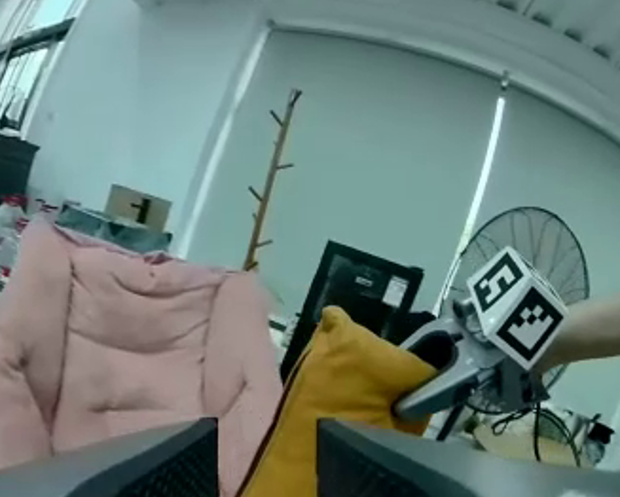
### Which is the closer of the two, the spot at (393, 97) or the spot at (222, 298)?
spot at (222, 298)

### Need depth of the spot at (349, 202) from the camera. Report lengths in m. Digits only.
1.85

### Is the spot at (33, 86) or is the spot at (313, 310) the farther one from the camera?
spot at (33, 86)

